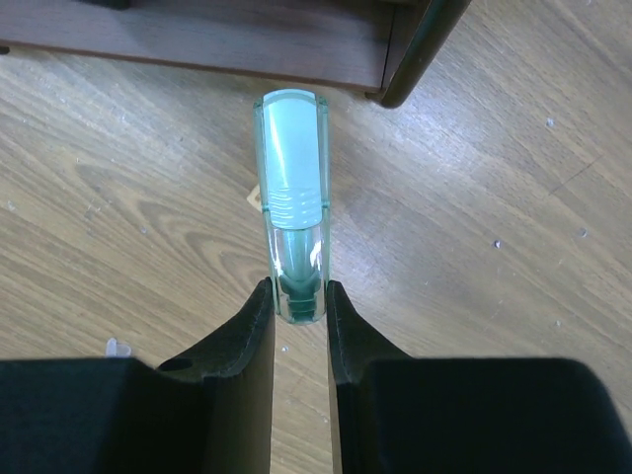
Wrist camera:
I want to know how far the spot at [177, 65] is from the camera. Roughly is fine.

Looks like 0.14 metres.

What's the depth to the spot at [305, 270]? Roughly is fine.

0.13 metres, roughly.

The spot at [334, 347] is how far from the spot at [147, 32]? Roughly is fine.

Looks like 0.13 metres.

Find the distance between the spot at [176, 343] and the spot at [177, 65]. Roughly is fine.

It's about 0.16 metres.

